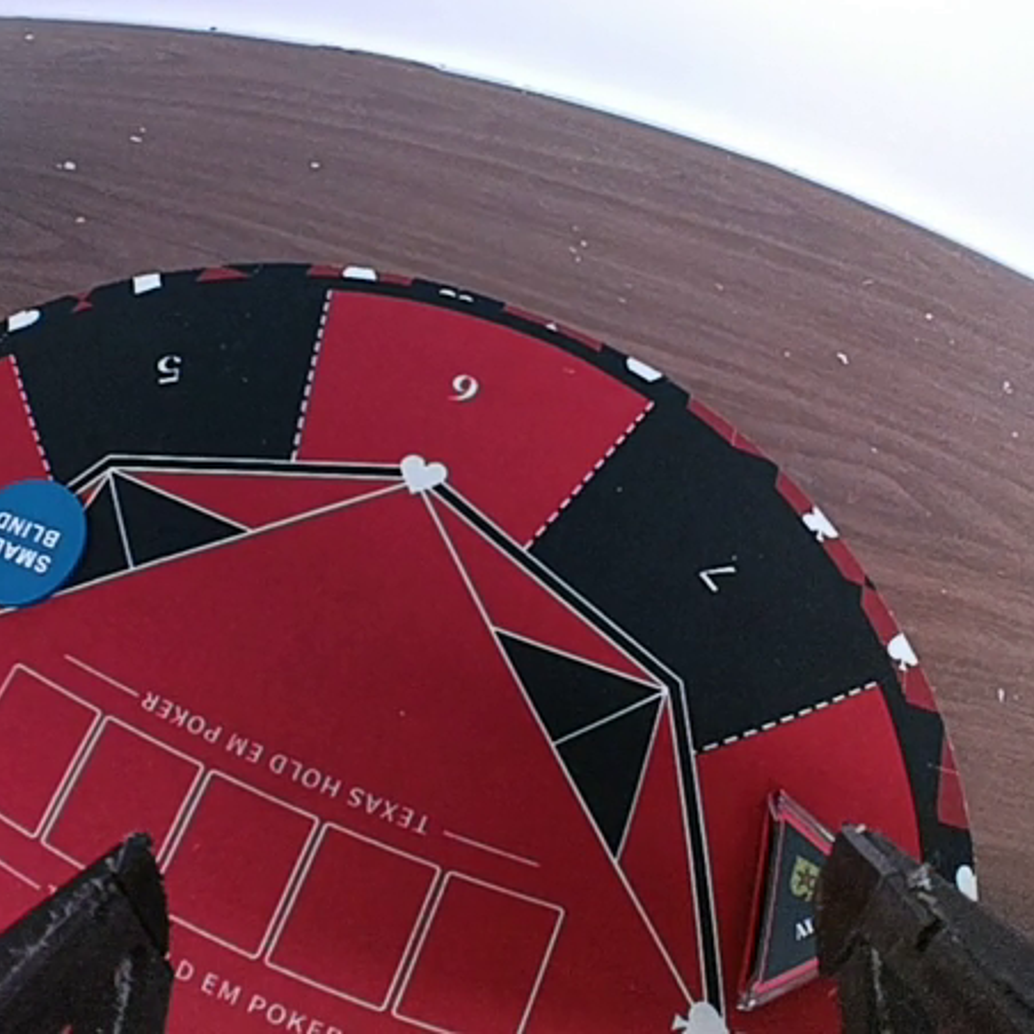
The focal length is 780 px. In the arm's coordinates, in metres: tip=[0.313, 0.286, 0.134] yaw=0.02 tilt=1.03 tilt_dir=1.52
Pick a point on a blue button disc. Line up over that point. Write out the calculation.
Blue button disc: pixel (26, 536)
Spot straight below the gripper: (451, 927)
Gap right in the picture ≈ -0.149 m
Gap up in the picture ≈ 0.111 m
Picture right, in the arm's axes = (cos(yaw), sin(yaw)) = (cos(0.02), sin(0.02)) = (1.000, 0.020)
Picture up, in the arm's axes = (-sin(yaw), cos(yaw)) = (-0.020, 1.000)
Move = gap right × picture right + gap up × picture up = -0.149 × (1.000, 0.020) + 0.111 × (-0.020, 1.000) = (-0.151, 0.108) m
Goal = tip + move = (0.313, 0.286) + (-0.151, 0.108) = (0.162, 0.394) m
Distance to move = √((-0.151)² + 0.108²) = 0.186 m
Lined up before the move (within 0.02 m)? 0.186 ≥ 0.02, so no
